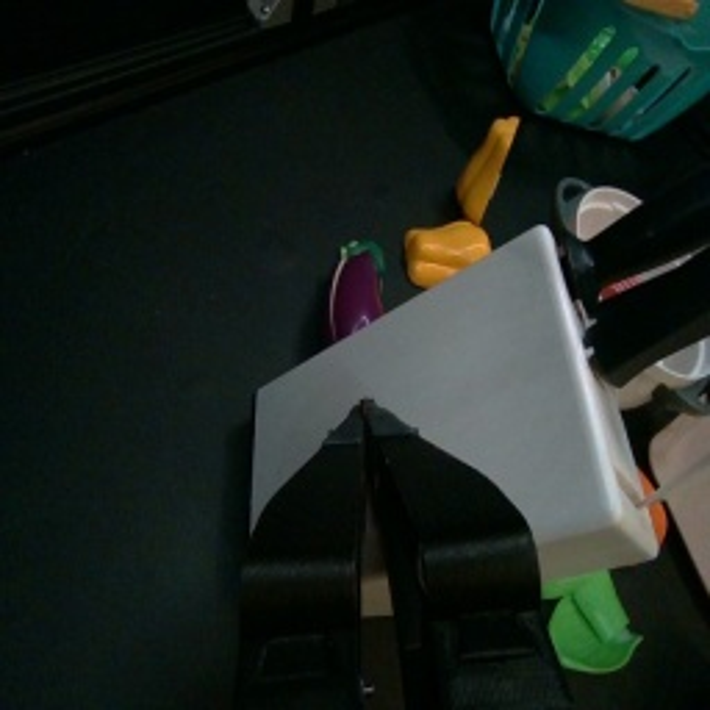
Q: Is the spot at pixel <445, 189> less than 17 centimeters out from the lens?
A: no
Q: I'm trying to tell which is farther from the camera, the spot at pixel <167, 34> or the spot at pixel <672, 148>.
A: My answer is the spot at pixel <672, 148>.
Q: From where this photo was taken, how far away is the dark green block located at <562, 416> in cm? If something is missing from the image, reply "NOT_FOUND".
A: NOT_FOUND
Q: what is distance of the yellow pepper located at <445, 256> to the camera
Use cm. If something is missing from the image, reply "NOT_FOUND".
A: 28.8 centimeters from the camera.
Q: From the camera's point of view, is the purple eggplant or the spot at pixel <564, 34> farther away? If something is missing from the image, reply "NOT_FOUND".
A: The more distant is the spot at pixel <564, 34>.
